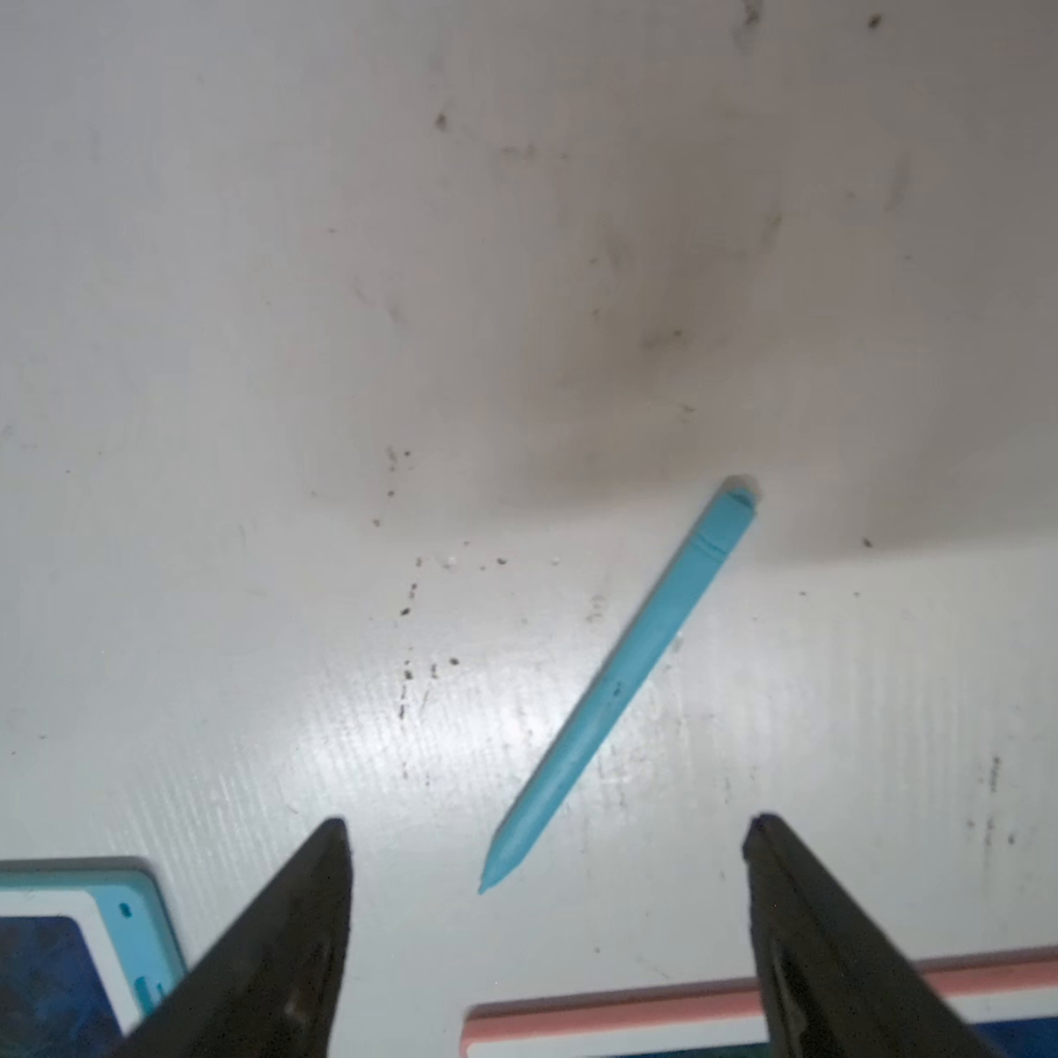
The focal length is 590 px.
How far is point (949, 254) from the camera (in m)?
0.111
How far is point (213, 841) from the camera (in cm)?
16.3
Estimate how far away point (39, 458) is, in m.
0.139
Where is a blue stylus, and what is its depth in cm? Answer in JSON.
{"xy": [718, 531], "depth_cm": 12.7}
